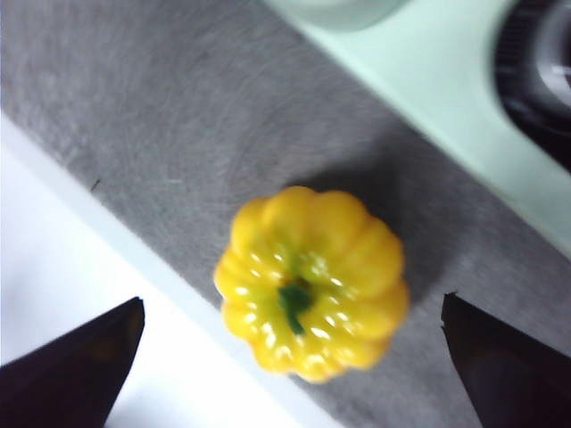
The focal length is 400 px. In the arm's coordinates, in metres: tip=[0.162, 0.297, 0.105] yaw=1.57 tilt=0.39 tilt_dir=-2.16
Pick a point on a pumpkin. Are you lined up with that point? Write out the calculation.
Pumpkin: pixel (311, 281)
Where the gripper would land: (319, 280)
Offset right in the picture ≈ -0.003 m
Offset up in the picture ≈ -0.001 m
Picture right, in the arm's axes = (cos(yaw), sin(yaw)) = (cos(1.57), sin(1.57)) = (0.001, 1.000)
Picture up, in the arm's axes = (-sin(yaw), cos(yaw)) = (-1.000, 0.001)
Move = offset right × picture right + offset up × picture up = -0.003 × (0.001, 1.000) + (-0.001) × (-1.000, 0.001) = (0.001, -0.003) m
Target = tip + move = (0.162, 0.297) + (0.001, -0.003) = (0.163, 0.294) m
Distance to move = √(0.001² + (-0.003)²) = 0.003 m
Lined up (within 0.02 m)? 0.003 < 0.02, so yes
